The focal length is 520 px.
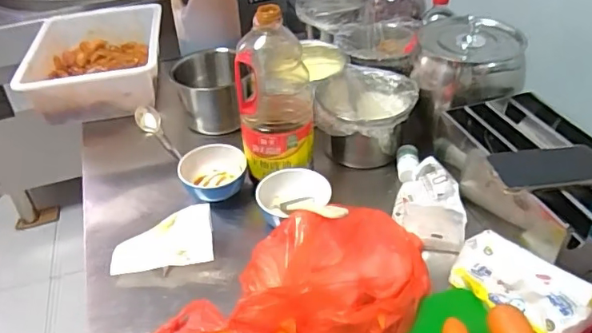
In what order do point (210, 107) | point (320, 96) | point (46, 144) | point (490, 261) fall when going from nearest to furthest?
point (490, 261) < point (320, 96) < point (210, 107) < point (46, 144)

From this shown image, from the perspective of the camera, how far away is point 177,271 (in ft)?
2.314

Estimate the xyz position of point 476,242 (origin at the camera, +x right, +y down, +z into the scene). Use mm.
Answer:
(224, 94, 658)

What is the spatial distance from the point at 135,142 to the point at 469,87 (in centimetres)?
60.4

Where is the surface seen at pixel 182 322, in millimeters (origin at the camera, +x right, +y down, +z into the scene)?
(-141, 195, 643)

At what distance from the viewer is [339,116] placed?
804mm

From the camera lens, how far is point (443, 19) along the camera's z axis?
2.944ft

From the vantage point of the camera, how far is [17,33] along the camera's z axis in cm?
141.9

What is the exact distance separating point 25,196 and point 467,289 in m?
1.574

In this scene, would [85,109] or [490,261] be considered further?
[85,109]

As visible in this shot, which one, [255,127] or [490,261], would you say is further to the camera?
[255,127]

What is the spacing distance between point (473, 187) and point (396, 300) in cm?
25.5

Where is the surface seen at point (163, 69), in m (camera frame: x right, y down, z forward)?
(-0.319, -0.235, 1.226)

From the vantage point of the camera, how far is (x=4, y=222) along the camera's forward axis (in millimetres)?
1843

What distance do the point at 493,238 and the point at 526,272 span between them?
0.060m

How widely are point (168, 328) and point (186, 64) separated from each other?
0.531m

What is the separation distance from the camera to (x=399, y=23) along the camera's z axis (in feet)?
3.332

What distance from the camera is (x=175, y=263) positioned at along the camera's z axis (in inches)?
27.49

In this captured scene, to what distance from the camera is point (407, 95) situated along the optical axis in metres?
0.830

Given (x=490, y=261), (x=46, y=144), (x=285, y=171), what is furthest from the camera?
(x=46, y=144)

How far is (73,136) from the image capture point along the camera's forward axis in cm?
166.1

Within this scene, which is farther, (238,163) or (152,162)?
(152,162)

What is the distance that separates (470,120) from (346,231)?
0.908 ft
